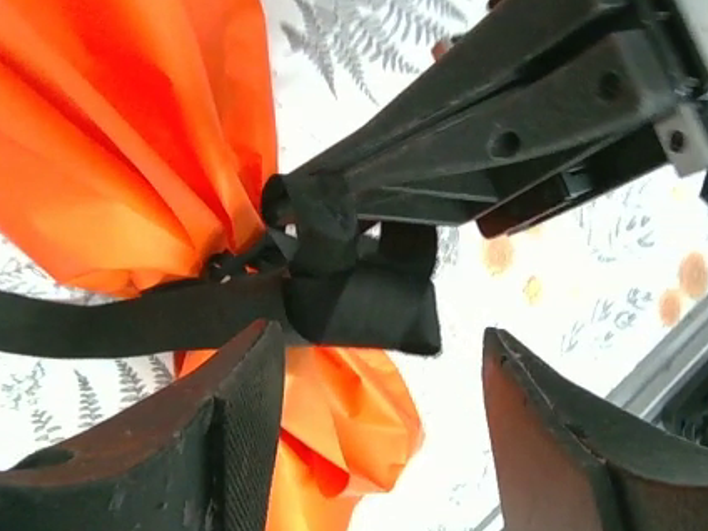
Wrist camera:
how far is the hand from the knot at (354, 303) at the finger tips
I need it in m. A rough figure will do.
0.07

